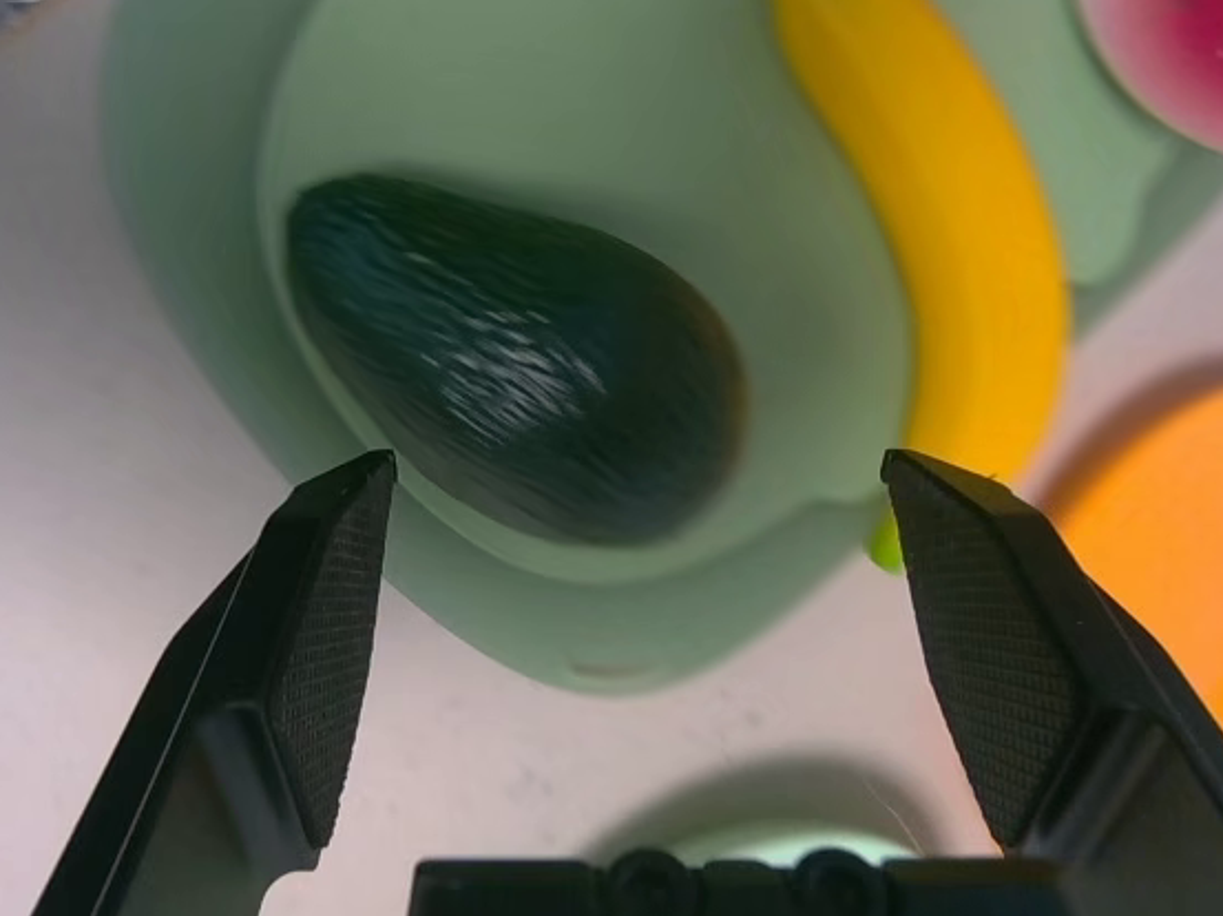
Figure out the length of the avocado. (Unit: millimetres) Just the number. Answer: 101
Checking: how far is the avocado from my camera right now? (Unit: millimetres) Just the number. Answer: 167
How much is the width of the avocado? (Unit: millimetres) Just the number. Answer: 64
